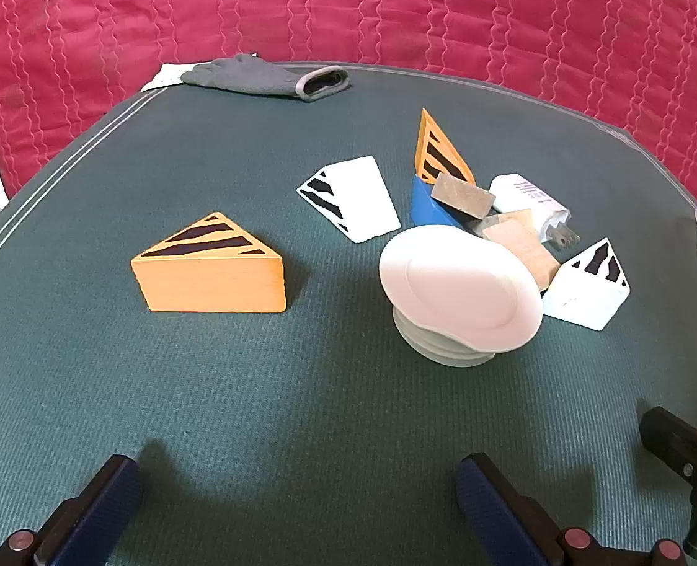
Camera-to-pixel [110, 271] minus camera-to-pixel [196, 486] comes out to 6 centimeters.
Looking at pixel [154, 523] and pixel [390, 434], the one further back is pixel [390, 434].
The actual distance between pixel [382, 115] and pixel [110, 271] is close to 27 centimeters.
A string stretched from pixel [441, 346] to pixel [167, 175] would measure 21 centimeters.
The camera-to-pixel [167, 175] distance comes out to 23 centimeters.
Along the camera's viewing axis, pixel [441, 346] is 13 centimeters out.
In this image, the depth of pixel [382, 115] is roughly 33 centimeters.
